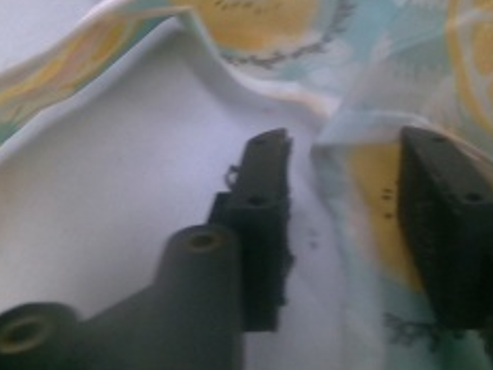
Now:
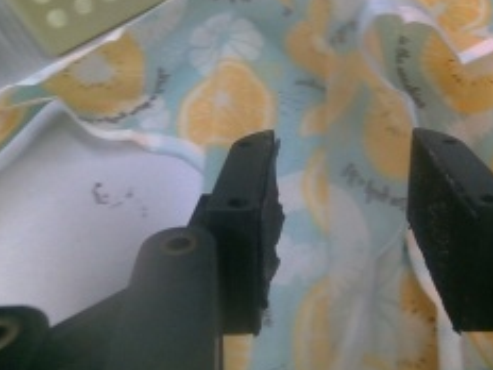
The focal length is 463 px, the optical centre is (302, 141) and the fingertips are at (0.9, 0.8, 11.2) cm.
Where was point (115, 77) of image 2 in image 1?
out of view
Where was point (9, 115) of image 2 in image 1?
[110, 31]
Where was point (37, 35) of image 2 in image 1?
out of view
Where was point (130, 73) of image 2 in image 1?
out of view
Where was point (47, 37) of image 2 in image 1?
out of view
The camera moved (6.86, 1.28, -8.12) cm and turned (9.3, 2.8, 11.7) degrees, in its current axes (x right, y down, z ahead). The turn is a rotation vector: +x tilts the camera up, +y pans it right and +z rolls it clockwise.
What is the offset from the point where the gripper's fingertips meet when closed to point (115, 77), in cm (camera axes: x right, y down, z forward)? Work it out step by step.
Match in image 1: out of view, so can't triangulate
Estimated depth ≈ 21.9 cm
Right of the camera = (x − centre x) × depth / focal length = (115 − 302) × 21.9 / 463 = -8.8 cm
Down from the camera = (y − centre y) × depth / focal length = (77 − 141) × 21.9 / 463 = -3.0 cm
From the fingertips = (right, down, depth) − fingertips = (-8.8, -3.0, 21.9) − (0.9, 0.8, 11.2) = (-9.7, -3.8, 10.7) cm
Between the fingers? no
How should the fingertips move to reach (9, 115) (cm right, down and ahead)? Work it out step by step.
Match in image 1: (110, 31)
Lens distortion: small
With the camera's turn undone = (110, 31) rotated by (-9.3, -2.8, -11.7) degrees = (76, 149)
Parallax in x = 76 − 9 = 67 px
Pixels from centre = 76 − 302 = -226 px
Depth = (focal length × move right − pixels from centre × move ahead) / parallax = (463 × 6.86 − (-226) × (-8.12)) / 67 = (3176.18 − 1835.12) / 67 = 1341.06 / 67 = 20.0 cm
Right of the camera = (x − centre x) × depth / focal length = (9 − 302) × 20.0 / 463 = -12.7 cm
Down from the camera = (y − centre y) × depth / focal length = (115 − 141) × 20.0 / 463 = -1.1 cm
From the fingertips = (right, down, depth) − fingertips = (-12.7, -1.1, 20.0) − (0.9, 0.8, 11.2) = (-13.6, -1.9, 8.8) cm
Between the fingers? no
